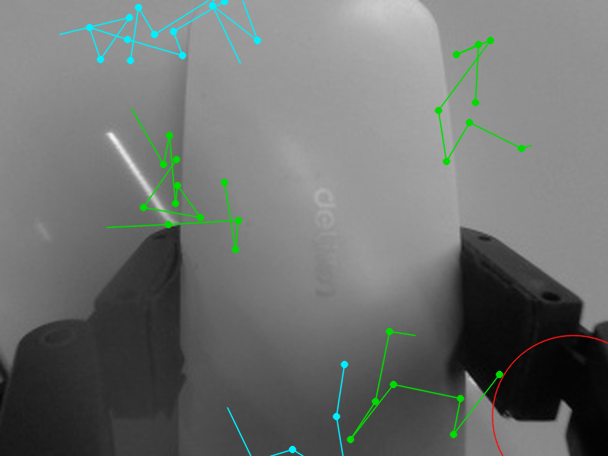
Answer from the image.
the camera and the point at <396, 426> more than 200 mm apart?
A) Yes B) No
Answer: B)
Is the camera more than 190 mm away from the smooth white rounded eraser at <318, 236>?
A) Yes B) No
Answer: B)
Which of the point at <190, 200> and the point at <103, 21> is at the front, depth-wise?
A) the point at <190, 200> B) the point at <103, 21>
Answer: A)
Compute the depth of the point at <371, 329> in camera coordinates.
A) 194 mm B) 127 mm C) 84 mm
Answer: C)
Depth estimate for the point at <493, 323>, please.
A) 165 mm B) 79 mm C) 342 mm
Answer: B)
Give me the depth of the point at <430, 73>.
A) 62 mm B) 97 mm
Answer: B)
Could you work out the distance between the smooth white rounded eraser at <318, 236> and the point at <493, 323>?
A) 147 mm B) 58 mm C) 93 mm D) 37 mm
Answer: D)
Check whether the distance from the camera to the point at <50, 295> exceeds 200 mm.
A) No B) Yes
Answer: A)
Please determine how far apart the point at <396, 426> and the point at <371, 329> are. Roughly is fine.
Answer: 20 mm.
